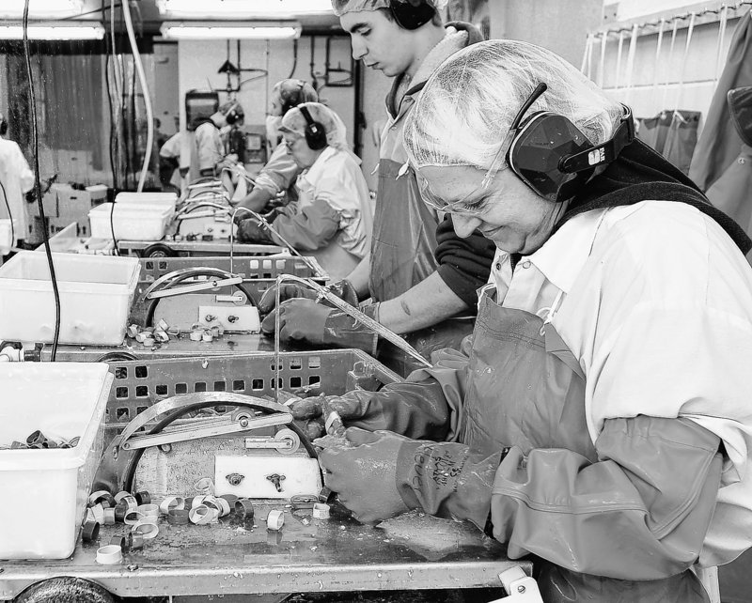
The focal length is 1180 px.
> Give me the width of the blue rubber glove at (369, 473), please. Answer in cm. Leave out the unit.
13.0
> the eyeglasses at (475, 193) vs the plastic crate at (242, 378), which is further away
plastic crate
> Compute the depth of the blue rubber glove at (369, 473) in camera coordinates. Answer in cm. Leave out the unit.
144.5
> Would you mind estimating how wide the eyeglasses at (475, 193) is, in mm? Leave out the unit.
131
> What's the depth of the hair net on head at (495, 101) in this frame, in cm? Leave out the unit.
138.0
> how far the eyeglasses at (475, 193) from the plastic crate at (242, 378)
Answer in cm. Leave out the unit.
74.2
